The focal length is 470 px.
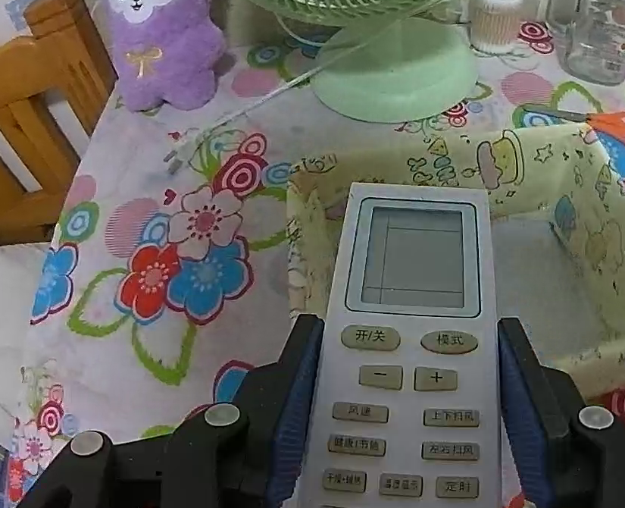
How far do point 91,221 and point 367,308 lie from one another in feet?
1.263

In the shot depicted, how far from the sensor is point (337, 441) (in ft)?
0.318

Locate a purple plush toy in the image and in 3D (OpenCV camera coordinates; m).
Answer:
[160,10], at (-0.161, -0.231, 0.400)

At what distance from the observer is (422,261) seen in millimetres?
124

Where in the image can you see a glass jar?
(615, 10)

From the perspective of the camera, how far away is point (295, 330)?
0.376ft

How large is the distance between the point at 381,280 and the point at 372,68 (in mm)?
361

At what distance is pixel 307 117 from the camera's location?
1.452 feet

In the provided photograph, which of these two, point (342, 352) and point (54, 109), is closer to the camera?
point (342, 352)

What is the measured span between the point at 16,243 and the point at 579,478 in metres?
1.008

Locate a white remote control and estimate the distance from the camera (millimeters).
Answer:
[404,397], 101 millimeters

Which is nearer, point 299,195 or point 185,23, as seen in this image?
point 299,195

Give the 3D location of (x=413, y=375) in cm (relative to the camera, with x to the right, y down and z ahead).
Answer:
(2.3, 2.9, 10.4)

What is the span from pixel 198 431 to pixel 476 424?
5.9 cm

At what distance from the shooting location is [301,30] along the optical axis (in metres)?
0.515

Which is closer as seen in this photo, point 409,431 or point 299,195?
point 409,431

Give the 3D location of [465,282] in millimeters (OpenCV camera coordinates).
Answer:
(40, 8, 118)

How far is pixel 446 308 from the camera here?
0.114m

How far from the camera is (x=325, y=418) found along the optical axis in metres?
0.101

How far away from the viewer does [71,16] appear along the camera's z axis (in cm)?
44.5
